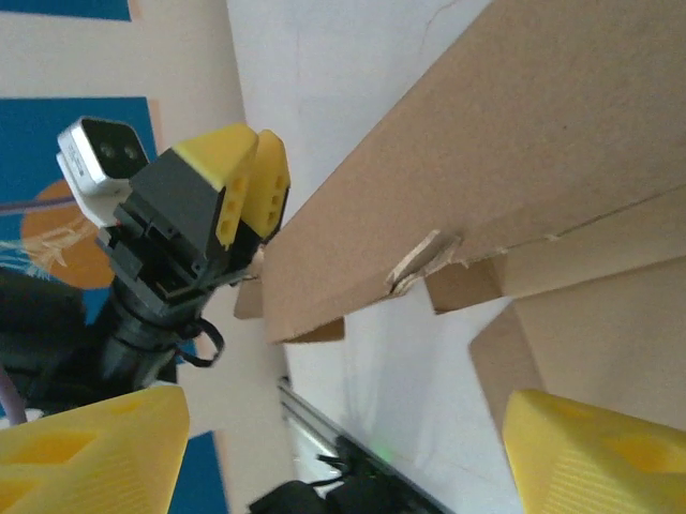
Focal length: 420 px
the surface at <135, 169> to the surface at <287, 301> dist - 0.156 m
the surface at <621, 292> observed depth - 0.219 m
camera range to the surface at <252, 449> - 0.730 m
closest to lens, the surface at <383, 125> or the surface at <135, 169> - the surface at <383, 125>
